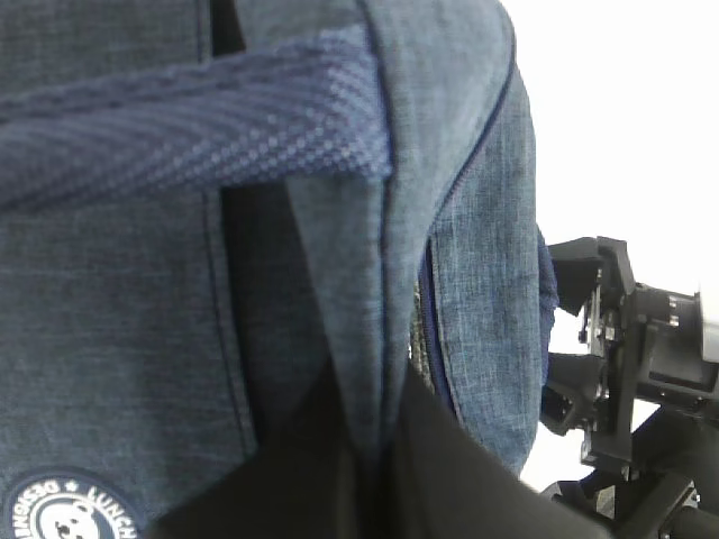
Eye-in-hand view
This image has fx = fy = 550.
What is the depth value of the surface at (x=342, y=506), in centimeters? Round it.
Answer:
roughly 7 cm
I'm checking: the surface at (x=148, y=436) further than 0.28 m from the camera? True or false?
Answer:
false
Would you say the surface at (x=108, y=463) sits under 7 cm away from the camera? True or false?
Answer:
false
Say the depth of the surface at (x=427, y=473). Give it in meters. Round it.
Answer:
roughly 0.07 m
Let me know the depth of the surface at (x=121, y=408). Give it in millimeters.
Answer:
roughly 119 mm
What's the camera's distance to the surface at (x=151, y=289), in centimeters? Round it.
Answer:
roughly 11 cm
